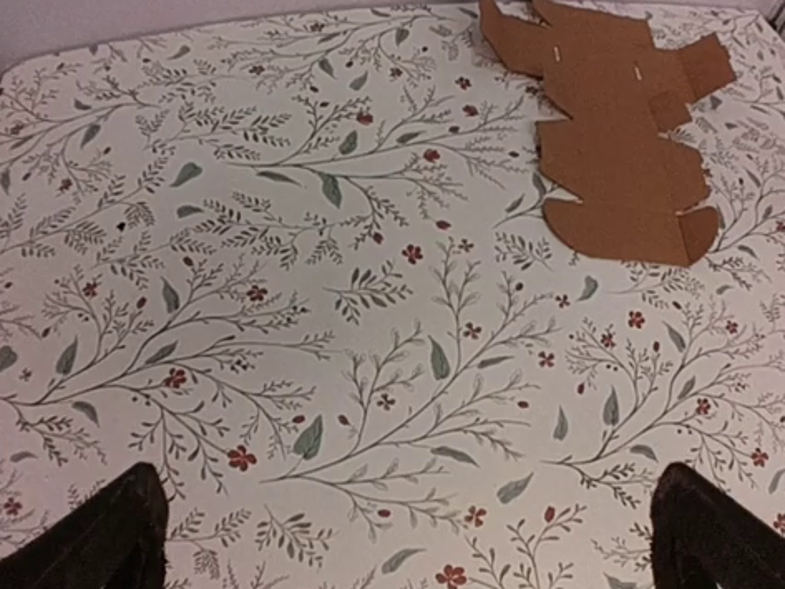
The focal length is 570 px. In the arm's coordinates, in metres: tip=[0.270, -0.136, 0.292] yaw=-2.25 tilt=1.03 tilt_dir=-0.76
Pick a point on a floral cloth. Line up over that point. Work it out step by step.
Floral cloth: pixel (271, 272)
Going straight down, the gripper lands at: (349, 536)
Error right in the picture ≈ -0.070 m
Error up in the picture ≈ 0.194 m
Picture right, in the arm's axes = (cos(yaw), sin(yaw)) = (cos(-2.25), sin(-2.25)) = (-0.628, -0.778)
Picture up, in the arm's axes = (-sin(yaw), cos(yaw)) = (0.778, -0.628)
Move = error right × picture right + error up × picture up = -0.070 × (-0.628, -0.778) + 0.194 × (0.778, -0.628) = (0.195, -0.067) m
New position = tip + move = (0.270, -0.136) + (0.195, -0.067) = (0.465, -0.203) m
Length of the move = √(0.195² + (-0.067)²) = 0.206 m
Already lined up (within 0.02 m)? 0.206 ≥ 0.02, so no
